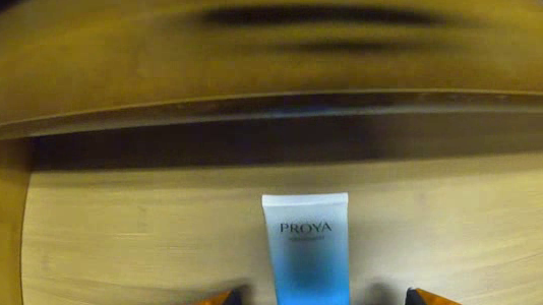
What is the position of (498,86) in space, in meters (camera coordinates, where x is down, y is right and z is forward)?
(-0.022, 0.063, 0.077)

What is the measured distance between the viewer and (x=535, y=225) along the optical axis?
162 mm

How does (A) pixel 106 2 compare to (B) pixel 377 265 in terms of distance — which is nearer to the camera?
(A) pixel 106 2

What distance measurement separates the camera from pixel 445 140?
19.5cm

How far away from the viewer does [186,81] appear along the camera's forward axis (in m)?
0.09

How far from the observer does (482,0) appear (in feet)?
0.31

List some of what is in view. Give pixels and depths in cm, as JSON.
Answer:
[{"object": "tube", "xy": [307, 288], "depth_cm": 11.8}]

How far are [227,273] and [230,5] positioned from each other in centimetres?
15.5

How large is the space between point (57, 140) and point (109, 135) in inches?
2.26

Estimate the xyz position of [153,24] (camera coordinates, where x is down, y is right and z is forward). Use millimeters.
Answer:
(-53, -45, 108)

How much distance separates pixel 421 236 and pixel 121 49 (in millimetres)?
183

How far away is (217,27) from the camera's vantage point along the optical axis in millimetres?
102

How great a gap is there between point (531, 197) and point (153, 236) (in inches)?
9.76

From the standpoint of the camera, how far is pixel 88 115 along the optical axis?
9.3 cm

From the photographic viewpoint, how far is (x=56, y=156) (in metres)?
0.23

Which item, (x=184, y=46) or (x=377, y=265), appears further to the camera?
(x=377, y=265)

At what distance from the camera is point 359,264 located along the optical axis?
17.1cm
